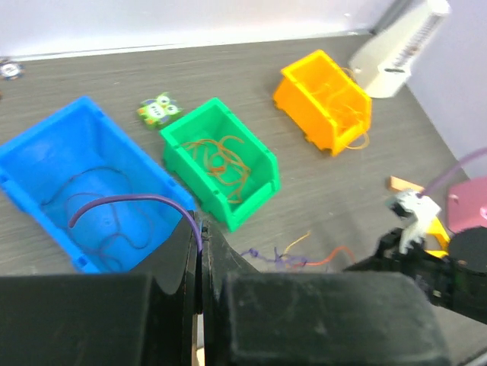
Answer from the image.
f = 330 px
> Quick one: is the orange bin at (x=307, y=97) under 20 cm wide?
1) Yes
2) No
1
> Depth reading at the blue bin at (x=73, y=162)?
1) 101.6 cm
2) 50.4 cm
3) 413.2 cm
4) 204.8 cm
2
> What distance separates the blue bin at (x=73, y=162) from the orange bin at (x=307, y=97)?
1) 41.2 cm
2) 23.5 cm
1
